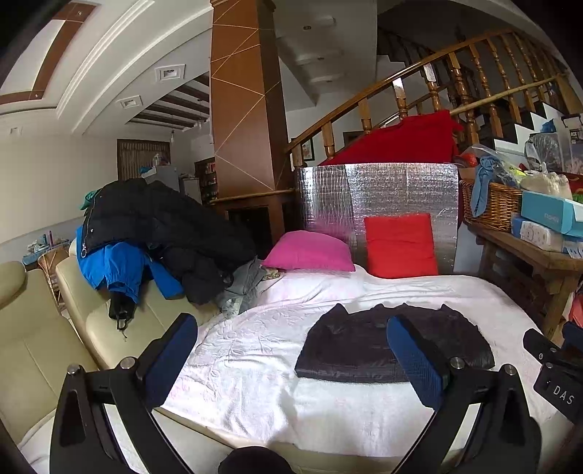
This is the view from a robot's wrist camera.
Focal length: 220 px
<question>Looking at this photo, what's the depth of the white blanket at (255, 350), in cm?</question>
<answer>I'd estimate 61.6cm.</answer>
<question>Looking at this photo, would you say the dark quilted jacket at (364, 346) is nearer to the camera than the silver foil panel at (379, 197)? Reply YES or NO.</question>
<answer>YES</answer>
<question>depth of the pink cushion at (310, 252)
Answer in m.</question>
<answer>0.943m from the camera.</answer>
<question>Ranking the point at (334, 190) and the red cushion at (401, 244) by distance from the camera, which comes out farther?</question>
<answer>The point at (334, 190) is the more distant one.</answer>
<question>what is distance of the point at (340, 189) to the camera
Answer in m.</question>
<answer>1.256m from the camera.</answer>
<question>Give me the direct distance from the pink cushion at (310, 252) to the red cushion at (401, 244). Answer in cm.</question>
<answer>Straight line: 52.9cm.</answer>
